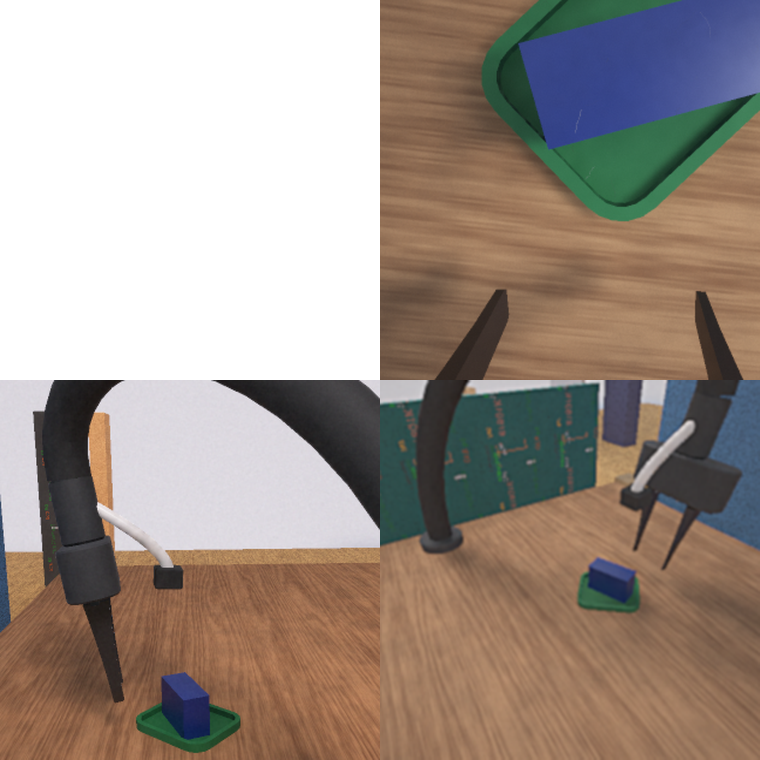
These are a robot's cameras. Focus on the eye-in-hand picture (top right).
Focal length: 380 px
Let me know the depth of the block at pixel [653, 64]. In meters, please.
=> 0.105
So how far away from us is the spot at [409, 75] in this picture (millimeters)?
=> 161
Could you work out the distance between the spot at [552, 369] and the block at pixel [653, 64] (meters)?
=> 0.140
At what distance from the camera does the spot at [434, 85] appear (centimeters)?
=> 16.1
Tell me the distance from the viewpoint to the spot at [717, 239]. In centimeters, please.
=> 16.6
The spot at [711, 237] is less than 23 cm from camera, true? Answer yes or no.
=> Yes
